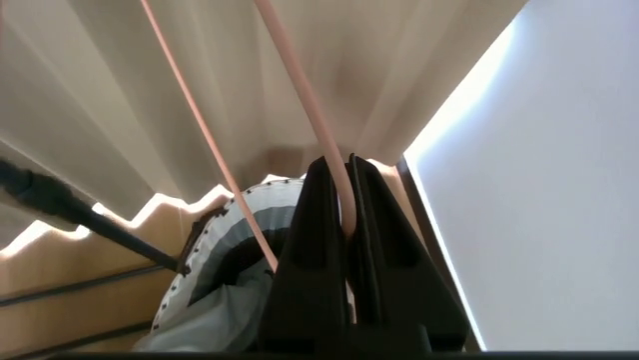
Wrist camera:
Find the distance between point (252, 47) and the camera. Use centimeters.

Approx. 59.5 centimeters

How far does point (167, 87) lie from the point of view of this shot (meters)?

Approx. 0.589 meters

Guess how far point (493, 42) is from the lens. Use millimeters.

Approx. 700 millimeters

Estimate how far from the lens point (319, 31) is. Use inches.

Approx. 24.5 inches

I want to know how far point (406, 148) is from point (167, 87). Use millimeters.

Approx. 741 millimeters

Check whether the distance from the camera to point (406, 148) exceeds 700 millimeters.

Yes

